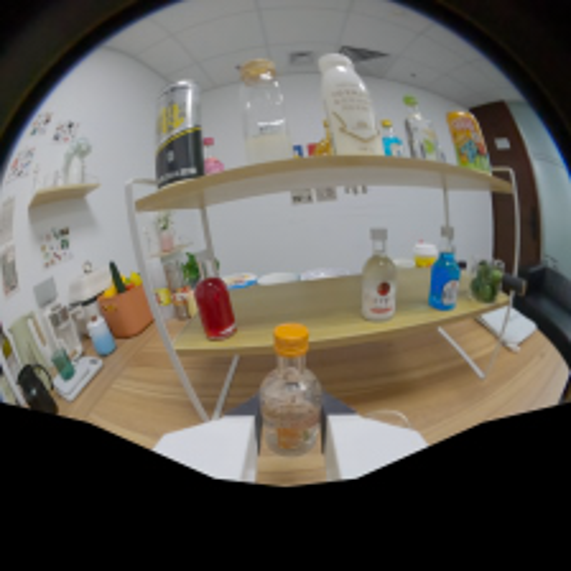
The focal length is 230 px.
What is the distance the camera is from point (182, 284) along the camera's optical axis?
2.219 feet

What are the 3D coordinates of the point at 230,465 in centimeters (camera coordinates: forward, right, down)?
(5.4, -1.8, 5.9)

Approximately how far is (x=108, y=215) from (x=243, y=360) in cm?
105.4

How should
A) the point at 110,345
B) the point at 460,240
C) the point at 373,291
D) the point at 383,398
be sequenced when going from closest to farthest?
the point at 373,291
the point at 383,398
the point at 110,345
the point at 460,240

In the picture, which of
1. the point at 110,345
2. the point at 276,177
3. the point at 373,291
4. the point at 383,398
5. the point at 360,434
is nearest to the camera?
the point at 360,434

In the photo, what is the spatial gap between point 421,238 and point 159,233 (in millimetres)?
2324

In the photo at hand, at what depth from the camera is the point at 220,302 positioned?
0.229 meters

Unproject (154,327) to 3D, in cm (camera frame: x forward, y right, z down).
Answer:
(65.5, -44.6, 13.8)

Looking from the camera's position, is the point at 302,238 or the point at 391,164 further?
the point at 302,238

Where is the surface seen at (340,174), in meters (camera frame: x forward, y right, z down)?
(0.207, 0.057, -0.117)

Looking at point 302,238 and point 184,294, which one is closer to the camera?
point 184,294

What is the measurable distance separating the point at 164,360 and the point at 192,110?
20.58 inches

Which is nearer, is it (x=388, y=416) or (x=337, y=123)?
(x=337, y=123)

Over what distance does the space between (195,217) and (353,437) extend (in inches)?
86.94

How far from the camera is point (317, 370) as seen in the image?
396mm

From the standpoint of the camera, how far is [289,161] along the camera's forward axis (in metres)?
0.161

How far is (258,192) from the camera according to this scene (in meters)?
0.309

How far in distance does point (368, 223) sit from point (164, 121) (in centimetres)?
204.5

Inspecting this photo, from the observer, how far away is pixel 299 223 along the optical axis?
196.9cm

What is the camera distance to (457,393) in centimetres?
24.9

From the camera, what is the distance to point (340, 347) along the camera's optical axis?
1.482 ft

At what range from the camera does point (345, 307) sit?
0.910 ft

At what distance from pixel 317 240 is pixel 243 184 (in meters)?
1.881
